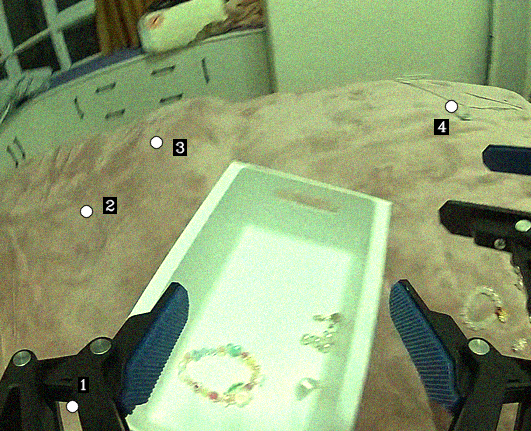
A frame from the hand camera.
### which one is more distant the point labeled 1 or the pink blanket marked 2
The pink blanket marked 2.

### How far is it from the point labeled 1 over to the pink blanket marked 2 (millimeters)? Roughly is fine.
About 357mm.

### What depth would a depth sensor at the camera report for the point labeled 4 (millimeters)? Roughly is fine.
About 603mm.

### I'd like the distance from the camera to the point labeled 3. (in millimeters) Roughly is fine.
About 549mm.

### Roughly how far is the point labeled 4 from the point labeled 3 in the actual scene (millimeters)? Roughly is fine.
About 675mm.

